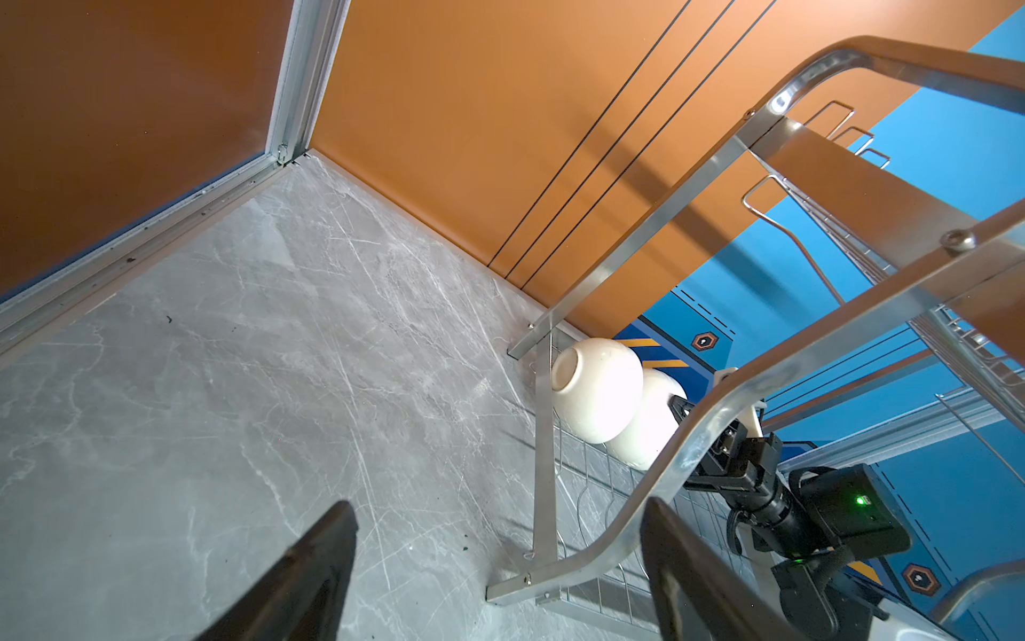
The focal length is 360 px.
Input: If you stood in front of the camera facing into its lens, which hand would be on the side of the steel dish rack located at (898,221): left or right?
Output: left
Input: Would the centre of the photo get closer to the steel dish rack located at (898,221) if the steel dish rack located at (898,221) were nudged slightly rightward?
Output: no
